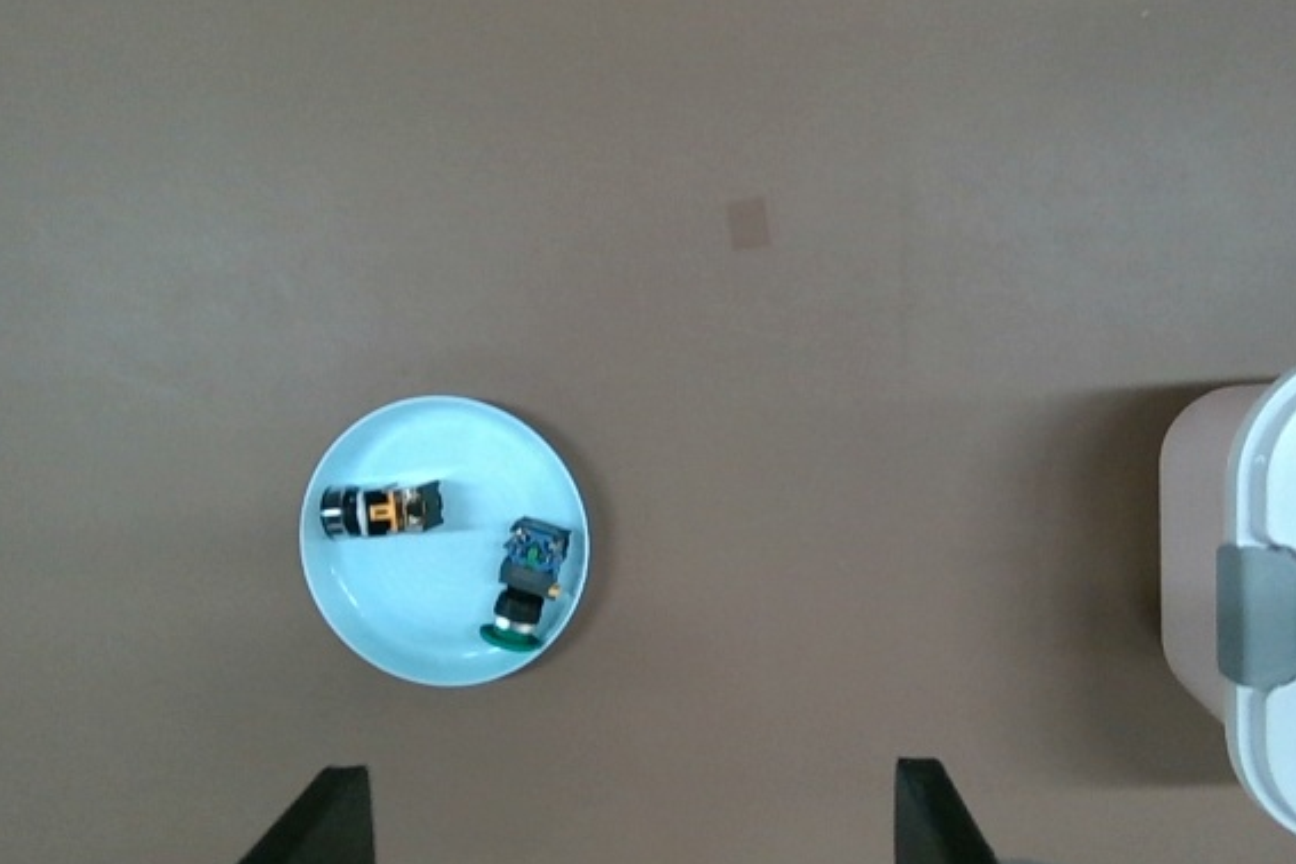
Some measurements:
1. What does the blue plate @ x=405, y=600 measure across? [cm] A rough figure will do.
I'd estimate 19 cm.
